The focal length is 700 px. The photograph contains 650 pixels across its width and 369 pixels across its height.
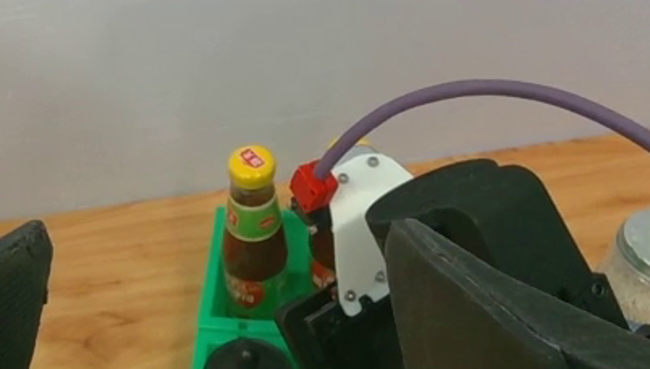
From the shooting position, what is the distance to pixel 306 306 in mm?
376

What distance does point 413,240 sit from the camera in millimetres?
139

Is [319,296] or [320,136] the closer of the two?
[319,296]

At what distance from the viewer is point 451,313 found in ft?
0.38

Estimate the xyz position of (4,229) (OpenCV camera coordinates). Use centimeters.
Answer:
(-32.1, 4.6, 66.3)

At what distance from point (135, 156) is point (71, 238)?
104mm

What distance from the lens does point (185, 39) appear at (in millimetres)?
571

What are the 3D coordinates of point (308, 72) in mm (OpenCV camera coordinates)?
(-17, -102, 632)

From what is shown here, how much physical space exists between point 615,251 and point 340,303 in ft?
0.84

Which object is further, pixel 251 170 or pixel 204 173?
pixel 204 173

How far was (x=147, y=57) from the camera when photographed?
57.4 centimetres

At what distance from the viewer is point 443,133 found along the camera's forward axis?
2.417 ft

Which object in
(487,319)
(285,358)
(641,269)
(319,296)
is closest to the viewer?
(487,319)

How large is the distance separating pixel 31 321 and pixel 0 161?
0.55 meters

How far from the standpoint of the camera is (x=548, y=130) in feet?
2.54

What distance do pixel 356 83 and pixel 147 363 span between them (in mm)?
311

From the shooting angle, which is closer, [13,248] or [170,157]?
[13,248]

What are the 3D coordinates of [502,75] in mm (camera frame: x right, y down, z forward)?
(166, -106, 695)

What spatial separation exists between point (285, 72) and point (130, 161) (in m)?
0.17

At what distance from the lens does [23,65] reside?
0.55 meters

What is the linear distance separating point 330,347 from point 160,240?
1.130 ft

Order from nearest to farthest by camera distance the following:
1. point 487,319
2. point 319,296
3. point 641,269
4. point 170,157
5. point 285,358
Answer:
point 487,319
point 319,296
point 285,358
point 641,269
point 170,157

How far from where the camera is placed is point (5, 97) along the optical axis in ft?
1.85
